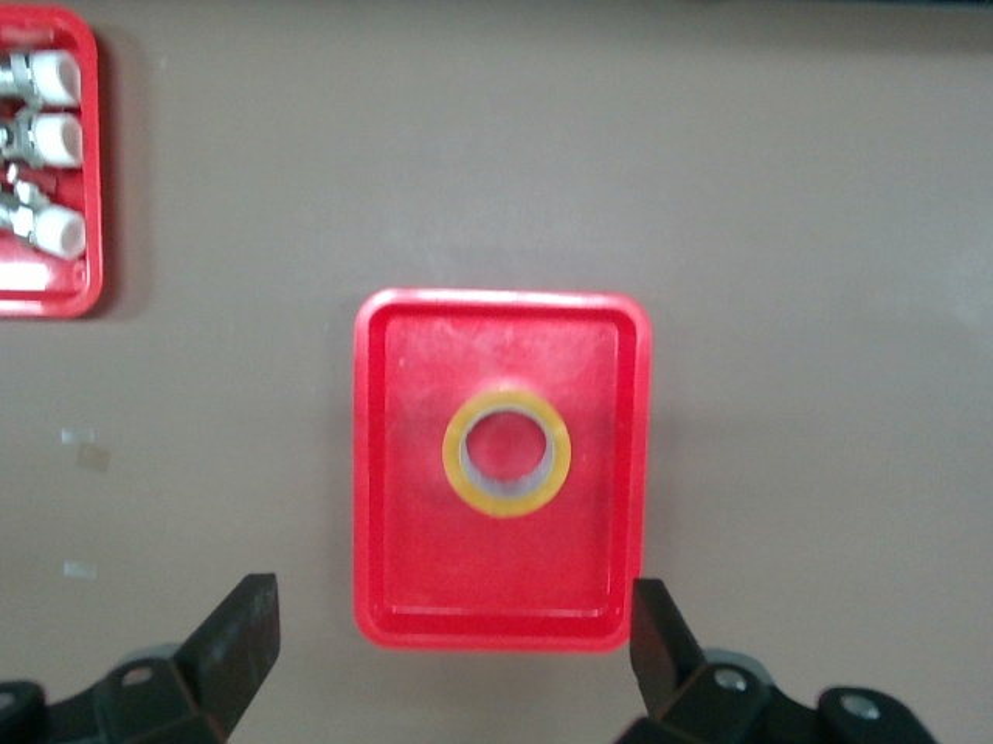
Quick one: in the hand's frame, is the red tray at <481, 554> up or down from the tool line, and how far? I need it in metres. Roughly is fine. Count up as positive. -0.16
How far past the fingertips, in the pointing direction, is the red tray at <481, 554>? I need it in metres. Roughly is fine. 0.40
